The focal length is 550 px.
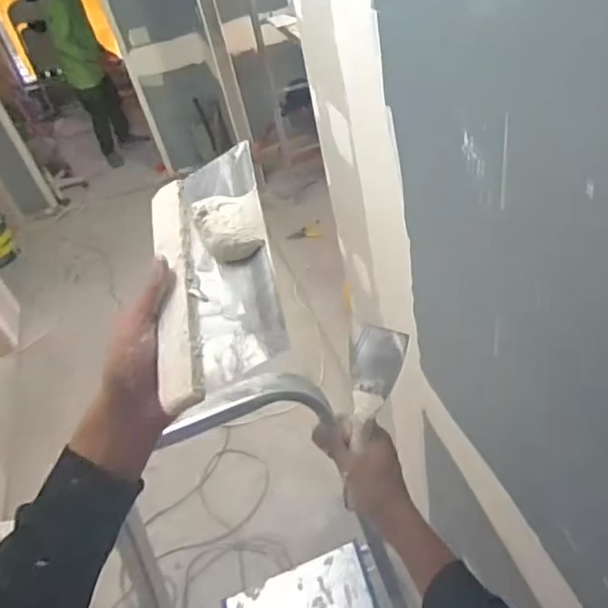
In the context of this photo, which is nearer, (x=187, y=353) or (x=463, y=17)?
(x=187, y=353)

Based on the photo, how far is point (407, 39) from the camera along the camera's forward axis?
2.423ft

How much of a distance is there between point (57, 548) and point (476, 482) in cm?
104.4

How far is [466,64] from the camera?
0.62 metres

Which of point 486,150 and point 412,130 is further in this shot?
point 412,130

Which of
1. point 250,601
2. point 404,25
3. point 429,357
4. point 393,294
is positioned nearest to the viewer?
point 404,25

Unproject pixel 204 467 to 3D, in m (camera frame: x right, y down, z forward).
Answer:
(-0.355, 0.591, 2.347)

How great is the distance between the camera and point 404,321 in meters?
1.44

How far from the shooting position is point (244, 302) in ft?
1.58

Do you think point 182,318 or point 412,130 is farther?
point 412,130

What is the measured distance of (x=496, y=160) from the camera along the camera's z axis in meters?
0.64

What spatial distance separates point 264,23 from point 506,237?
2.25 metres

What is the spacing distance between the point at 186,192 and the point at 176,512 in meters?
1.93

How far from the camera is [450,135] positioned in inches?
28.62

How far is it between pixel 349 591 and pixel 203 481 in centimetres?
145.7

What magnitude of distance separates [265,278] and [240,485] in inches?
73.55

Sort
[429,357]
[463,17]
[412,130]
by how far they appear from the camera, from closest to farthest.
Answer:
[463,17] < [412,130] < [429,357]

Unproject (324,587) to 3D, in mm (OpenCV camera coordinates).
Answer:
(45, 431, 967)

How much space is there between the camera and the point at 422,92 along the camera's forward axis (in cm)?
76.0

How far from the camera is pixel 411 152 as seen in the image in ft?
2.92

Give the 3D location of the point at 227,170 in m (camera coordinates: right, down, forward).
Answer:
(-0.072, -0.139, 0.551)

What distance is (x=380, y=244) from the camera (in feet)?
4.39

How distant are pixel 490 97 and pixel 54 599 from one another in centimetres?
60.8
